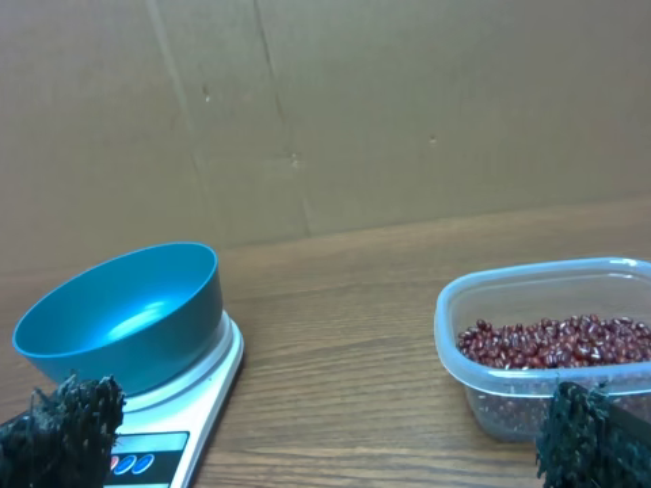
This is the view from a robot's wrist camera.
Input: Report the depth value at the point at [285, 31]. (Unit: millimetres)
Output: 543mm
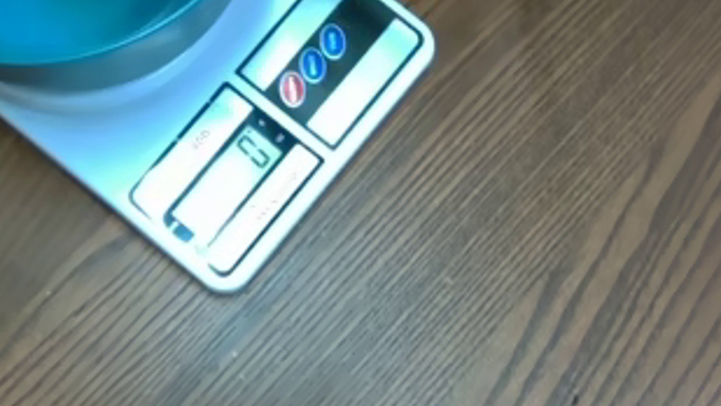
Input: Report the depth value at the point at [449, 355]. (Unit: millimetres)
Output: 331mm
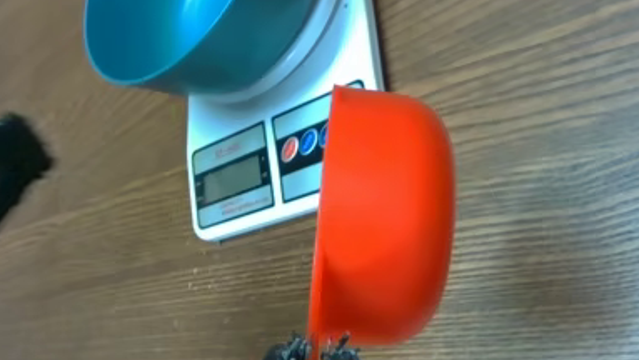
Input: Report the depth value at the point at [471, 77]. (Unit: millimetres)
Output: 287mm
